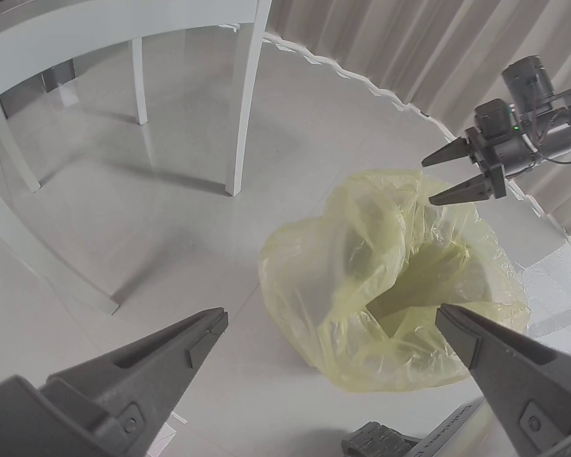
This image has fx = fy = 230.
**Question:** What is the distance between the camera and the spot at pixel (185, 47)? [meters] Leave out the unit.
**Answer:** 0.905

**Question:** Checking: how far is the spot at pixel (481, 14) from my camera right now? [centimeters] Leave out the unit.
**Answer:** 53.1

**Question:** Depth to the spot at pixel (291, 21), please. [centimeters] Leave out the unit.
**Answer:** 105.5

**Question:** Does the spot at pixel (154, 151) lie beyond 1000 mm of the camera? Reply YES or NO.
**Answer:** NO.

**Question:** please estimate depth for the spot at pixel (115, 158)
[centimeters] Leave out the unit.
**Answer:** 49.3

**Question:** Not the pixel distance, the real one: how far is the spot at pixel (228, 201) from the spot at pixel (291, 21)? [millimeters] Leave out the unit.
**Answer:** 1307

